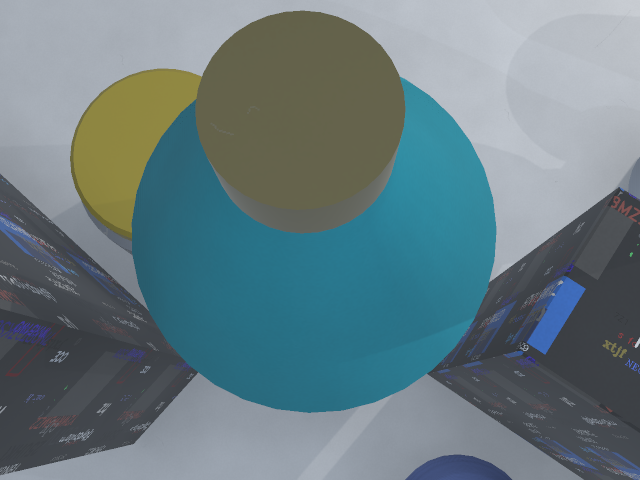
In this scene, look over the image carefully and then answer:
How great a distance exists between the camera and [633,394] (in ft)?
0.679

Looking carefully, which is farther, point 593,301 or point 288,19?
point 593,301

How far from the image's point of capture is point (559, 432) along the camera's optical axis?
0.979 ft

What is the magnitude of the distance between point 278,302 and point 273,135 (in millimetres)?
45

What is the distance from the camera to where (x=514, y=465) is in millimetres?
400

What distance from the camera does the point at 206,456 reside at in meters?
0.403

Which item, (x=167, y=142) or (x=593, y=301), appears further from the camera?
(x=593, y=301)

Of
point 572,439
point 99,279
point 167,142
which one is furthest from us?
point 99,279

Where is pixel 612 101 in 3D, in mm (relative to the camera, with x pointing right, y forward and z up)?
(164, 438, 78)

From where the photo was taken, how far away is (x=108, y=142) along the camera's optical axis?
325 mm

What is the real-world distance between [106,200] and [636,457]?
0.715 feet

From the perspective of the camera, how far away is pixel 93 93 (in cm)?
44.4

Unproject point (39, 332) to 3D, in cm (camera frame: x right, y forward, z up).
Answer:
(-6.6, 18.3, -2.2)

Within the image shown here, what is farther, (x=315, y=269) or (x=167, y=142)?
(x=167, y=142)

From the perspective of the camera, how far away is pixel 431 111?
0.177 m

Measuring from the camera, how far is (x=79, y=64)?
0.447 metres

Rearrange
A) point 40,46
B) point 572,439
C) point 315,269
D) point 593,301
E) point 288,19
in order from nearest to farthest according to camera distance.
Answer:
point 288,19 → point 315,269 → point 593,301 → point 572,439 → point 40,46

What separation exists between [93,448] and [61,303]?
0.132 meters

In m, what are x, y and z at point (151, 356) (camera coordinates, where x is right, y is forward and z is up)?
(-0.064, 0.296, -0.044)

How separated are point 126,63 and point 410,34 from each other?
0.536ft

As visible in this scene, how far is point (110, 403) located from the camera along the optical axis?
0.970 ft

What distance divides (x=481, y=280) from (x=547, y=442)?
0.656ft

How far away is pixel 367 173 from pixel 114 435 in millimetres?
274
